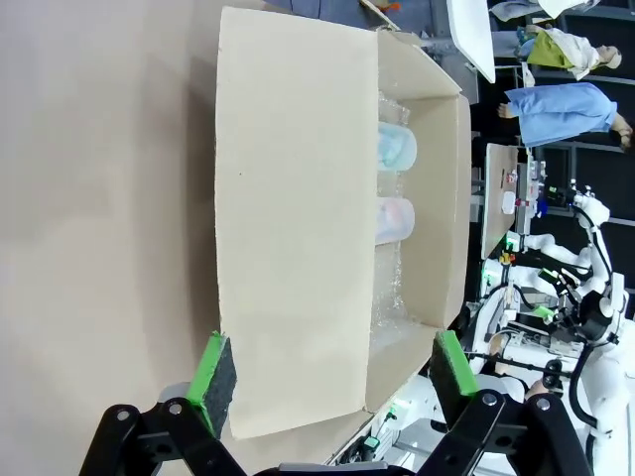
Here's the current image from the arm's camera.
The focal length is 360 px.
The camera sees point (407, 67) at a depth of 0.375 m.
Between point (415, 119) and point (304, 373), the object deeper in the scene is point (415, 119).
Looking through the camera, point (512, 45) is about 2.177 m away.
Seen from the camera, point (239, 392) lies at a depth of 0.259 m.
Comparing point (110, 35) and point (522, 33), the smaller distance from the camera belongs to point (110, 35).
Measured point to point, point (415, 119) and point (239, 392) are 0.440 m apart.
